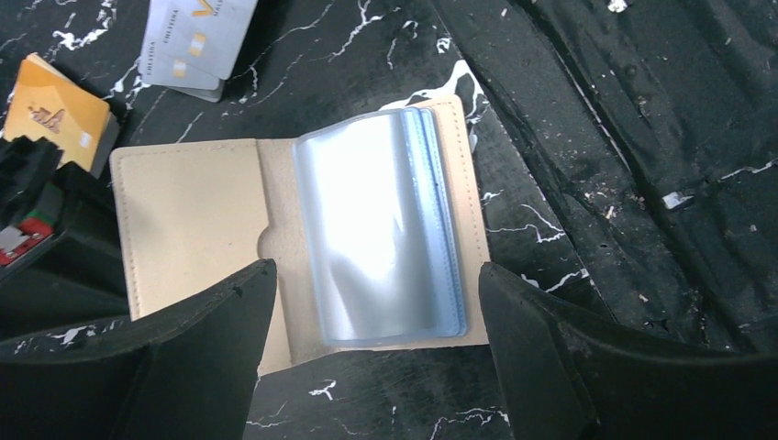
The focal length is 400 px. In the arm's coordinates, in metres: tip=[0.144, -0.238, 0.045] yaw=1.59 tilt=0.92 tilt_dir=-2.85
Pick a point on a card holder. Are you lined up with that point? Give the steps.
Card holder: at (373, 205)
Where the gripper would land if lowered vertically: (388, 266)
Offset right in the image ≈ -0.006 m
Offset up in the image ≈ 0.025 m
Image right, in the arm's axes = (cos(yaw), sin(yaw)) = (cos(1.59), sin(1.59)) = (-0.019, 1.000)
Image up, in the arm's axes = (-sin(yaw), cos(yaw)) = (-1.000, -0.019)
Move = offset right * image right + offset up * image up = -0.006 * (-0.019, 1.000) + 0.025 * (-1.000, -0.019) = (-0.025, -0.006) m
Goal = tip + move = (0.144, -0.238) + (-0.025, -0.006) = (0.119, -0.244) m
Length of the move = sqrt((-0.025)^2 + (-0.006)^2) = 0.026 m
Lined up (within 0.02 m)? 0.026 >= 0.02, so no
